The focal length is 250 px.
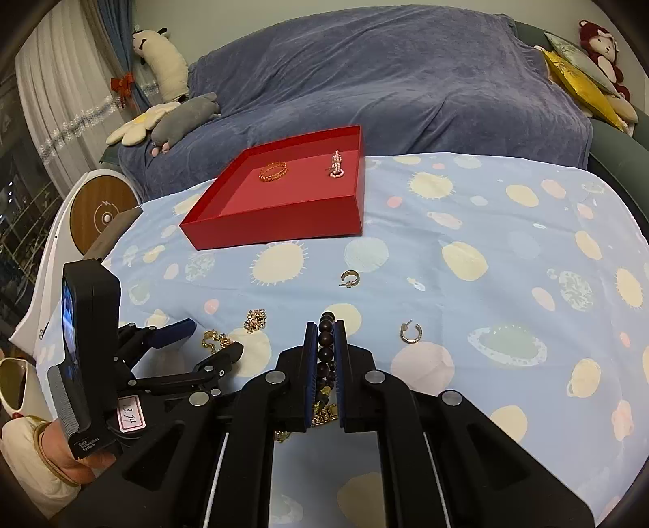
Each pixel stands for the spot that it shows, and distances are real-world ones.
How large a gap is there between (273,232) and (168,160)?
107.4 centimetres

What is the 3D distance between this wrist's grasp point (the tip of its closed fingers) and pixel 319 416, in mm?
77

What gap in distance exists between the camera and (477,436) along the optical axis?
45 mm

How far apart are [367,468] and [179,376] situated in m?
0.144

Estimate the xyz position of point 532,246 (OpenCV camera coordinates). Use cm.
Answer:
(22.6, -1.9, 20.2)

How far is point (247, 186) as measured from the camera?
430 mm

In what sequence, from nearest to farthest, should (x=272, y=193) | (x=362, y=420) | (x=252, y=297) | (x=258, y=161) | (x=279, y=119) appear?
(x=362, y=420)
(x=252, y=297)
(x=272, y=193)
(x=258, y=161)
(x=279, y=119)

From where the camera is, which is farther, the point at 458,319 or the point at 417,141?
the point at 417,141

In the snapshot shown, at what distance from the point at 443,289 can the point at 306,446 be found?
17.0 cm

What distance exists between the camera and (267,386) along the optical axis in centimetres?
7.1

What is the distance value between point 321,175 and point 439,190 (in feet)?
0.607

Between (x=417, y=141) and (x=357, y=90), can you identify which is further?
(x=357, y=90)

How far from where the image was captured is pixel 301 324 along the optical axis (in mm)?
215

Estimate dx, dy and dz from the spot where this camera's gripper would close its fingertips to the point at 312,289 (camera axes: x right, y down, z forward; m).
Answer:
(-0.012, -0.012, 0.109)

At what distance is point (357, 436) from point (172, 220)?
477 mm

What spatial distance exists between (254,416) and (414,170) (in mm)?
374

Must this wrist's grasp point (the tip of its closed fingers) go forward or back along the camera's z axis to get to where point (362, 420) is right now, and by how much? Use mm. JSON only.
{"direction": "back", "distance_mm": 66}

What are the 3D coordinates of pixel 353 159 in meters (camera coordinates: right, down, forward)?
(0.050, -0.179, 0.399)

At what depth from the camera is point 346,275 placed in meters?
0.241

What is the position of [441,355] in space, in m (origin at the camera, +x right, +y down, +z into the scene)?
(0.088, 0.069, 0.166)

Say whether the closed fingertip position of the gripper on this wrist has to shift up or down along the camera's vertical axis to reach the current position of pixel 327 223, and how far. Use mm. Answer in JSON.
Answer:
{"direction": "up", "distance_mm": 79}

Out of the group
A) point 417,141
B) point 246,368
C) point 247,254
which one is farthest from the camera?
point 417,141

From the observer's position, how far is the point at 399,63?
0.821 metres

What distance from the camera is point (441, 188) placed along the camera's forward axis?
29.8 centimetres

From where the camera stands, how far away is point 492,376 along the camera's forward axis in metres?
0.141

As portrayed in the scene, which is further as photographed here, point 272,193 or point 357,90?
point 357,90

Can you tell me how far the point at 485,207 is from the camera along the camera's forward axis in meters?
0.257
